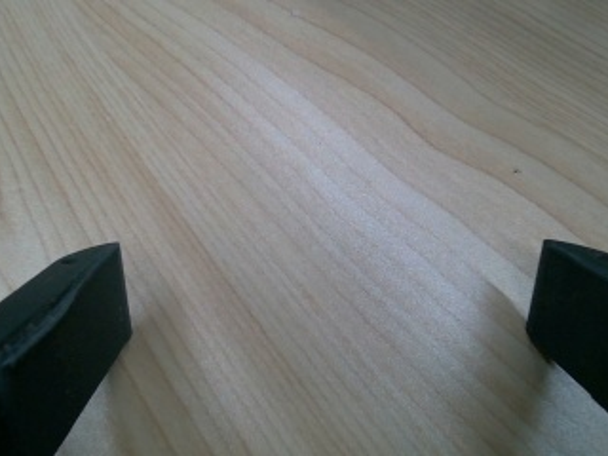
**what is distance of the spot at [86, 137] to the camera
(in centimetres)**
~11.8cm

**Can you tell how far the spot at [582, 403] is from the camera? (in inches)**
~3.4in

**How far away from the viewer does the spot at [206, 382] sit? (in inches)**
~3.5in

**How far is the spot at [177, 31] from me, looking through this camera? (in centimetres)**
~13.8cm

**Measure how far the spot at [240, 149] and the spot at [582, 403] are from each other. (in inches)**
~3.9in

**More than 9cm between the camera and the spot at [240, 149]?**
yes

